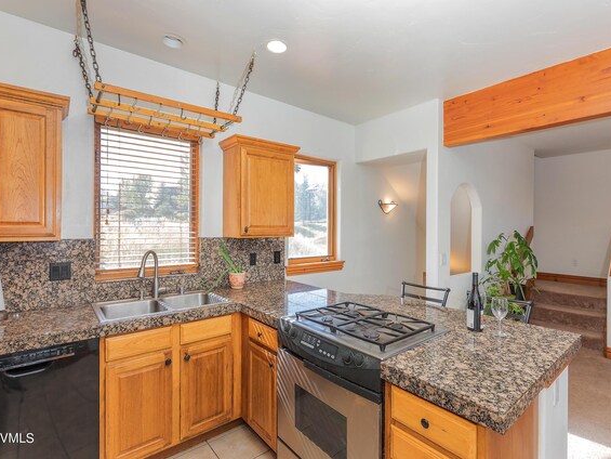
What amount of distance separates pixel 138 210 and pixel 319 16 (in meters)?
1.84

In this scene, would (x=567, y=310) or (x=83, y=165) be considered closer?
(x=83, y=165)

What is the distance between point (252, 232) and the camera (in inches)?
106

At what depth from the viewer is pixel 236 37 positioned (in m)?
2.16

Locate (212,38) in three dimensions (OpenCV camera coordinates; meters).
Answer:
(-0.62, -1.27, 2.18)

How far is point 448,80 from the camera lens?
9.12ft

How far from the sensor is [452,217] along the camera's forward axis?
4674mm

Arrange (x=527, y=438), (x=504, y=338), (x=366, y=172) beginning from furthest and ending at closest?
(x=366, y=172)
(x=504, y=338)
(x=527, y=438)

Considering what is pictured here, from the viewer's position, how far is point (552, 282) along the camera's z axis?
18.4 feet

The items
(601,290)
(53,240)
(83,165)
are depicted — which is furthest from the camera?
(601,290)

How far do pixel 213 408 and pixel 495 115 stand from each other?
324 cm

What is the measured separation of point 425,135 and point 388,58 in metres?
1.09

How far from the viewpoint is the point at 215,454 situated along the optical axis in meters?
2.11

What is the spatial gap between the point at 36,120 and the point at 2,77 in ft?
1.61

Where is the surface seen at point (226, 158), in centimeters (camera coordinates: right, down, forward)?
(-67, -60, 280)

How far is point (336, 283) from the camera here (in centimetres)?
376

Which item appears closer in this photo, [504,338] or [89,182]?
[504,338]

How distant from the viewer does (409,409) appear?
1237 mm

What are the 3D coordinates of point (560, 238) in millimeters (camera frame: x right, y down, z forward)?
(4438, 160, 5744)

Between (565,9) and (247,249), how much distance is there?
270cm

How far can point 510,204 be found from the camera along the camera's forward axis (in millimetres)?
4638

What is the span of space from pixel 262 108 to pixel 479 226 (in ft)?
9.63
